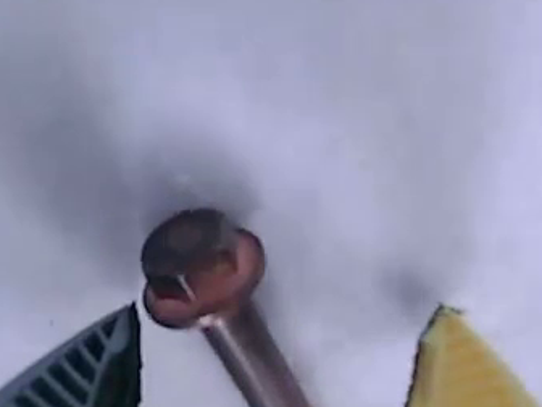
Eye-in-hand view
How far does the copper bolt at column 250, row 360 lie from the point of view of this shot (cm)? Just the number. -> 12.2
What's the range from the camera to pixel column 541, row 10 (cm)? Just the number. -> 11.0
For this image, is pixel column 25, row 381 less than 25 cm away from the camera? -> yes
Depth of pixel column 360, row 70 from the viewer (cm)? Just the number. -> 11.4
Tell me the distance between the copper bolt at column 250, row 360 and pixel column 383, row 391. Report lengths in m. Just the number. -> 0.033
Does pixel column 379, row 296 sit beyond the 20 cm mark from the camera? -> no
